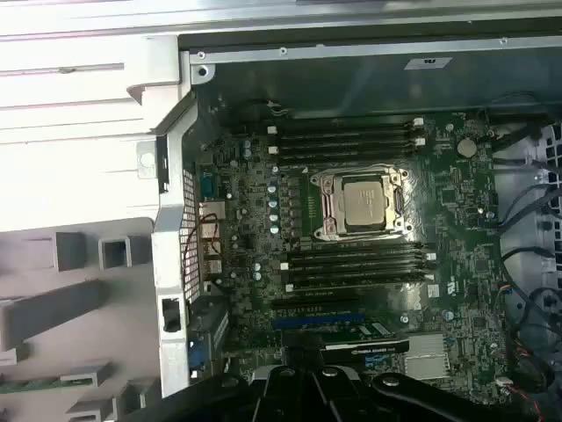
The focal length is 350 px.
<question>Say the depth of the grey fixture plate @ 53,308. Report lengths in centimeters. Digits only.</question>
<answer>28.4</answer>
<question>What depth does the camera see the spot at 67,356 at, in centimeters? Digits only.</question>
<answer>35.8</answer>
<question>Find the depth of the spot at 457,406. Report lengths in centimeters. Digits only.</question>
<answer>10.0</answer>
<question>Is it the case that the spot at 367,332 lies farther from the camera than the spot at 340,405?</question>
<answer>Yes.</answer>
<question>distance from camera to the spot at 32,61, in centimeters? Digits only.</question>
<answer>37.5</answer>
